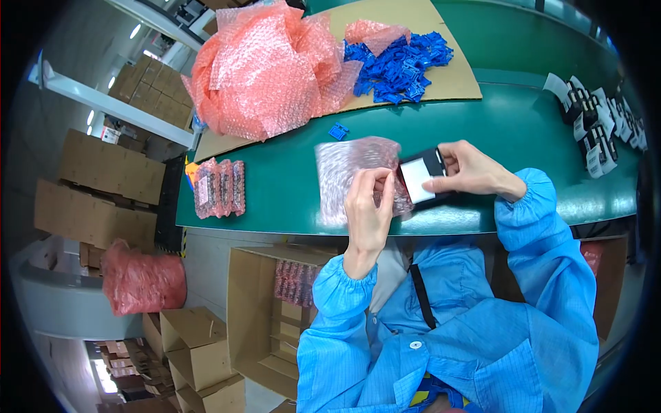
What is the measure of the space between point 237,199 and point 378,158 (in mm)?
343

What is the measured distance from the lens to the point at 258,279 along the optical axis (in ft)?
2.833

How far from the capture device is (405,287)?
513mm

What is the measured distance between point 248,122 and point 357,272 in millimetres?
390

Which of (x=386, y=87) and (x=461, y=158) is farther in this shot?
(x=386, y=87)

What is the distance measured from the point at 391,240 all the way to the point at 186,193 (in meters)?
0.715

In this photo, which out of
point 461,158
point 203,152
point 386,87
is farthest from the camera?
point 203,152

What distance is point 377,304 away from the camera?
51.0 cm

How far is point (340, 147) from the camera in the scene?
14.15 inches

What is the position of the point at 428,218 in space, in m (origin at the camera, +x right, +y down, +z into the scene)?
(0.166, 0.022, 0.325)

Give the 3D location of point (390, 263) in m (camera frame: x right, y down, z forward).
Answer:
(0.175, 0.166, 0.566)

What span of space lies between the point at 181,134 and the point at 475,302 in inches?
40.02

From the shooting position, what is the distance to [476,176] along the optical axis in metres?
0.215

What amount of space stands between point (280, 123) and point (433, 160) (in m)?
0.318

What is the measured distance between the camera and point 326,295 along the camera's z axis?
0.302 m

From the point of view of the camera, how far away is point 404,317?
1.440 feet

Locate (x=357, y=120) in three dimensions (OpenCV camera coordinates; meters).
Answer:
(0.059, -0.174, 0.410)

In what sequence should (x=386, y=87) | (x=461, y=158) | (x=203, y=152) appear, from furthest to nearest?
1. (x=203, y=152)
2. (x=386, y=87)
3. (x=461, y=158)

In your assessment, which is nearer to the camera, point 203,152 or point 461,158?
point 461,158

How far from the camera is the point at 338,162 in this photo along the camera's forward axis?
0.360m

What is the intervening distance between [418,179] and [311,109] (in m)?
0.279

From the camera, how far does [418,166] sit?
0.273 meters
